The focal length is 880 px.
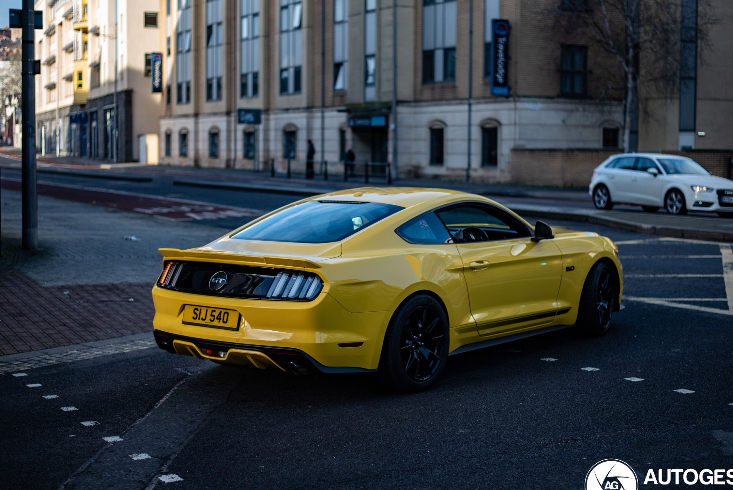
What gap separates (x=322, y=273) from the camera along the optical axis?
5517 millimetres

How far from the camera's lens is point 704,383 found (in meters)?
6.19

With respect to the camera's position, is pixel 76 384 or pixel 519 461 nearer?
pixel 519 461

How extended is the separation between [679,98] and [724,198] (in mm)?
19831

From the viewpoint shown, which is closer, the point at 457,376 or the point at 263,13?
the point at 457,376

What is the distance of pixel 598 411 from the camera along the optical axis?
18.2 ft

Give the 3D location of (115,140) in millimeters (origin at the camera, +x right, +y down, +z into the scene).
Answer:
(-21541, -8965, 75432)

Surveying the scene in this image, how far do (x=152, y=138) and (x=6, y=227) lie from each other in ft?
181

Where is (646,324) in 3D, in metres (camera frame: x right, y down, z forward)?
(2.70, 0.76, 8.47)

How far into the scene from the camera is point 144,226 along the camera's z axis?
17733mm

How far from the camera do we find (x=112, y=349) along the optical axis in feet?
24.8

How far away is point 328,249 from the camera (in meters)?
5.84

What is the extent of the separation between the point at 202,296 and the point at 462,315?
1.87 m

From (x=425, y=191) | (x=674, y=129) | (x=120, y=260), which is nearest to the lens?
(x=425, y=191)

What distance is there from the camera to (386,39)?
42.9 m

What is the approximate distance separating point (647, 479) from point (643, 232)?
13.6m

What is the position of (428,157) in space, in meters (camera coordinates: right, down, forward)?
(2.96, -4.16, 42.00)

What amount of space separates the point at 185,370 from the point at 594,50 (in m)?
35.6

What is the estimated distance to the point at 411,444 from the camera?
4967 millimetres

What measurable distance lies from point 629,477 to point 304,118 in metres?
46.4

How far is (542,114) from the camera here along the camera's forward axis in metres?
38.0

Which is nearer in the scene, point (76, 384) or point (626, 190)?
point (76, 384)

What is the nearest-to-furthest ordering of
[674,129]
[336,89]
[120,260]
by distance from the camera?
[120,260] < [674,129] < [336,89]
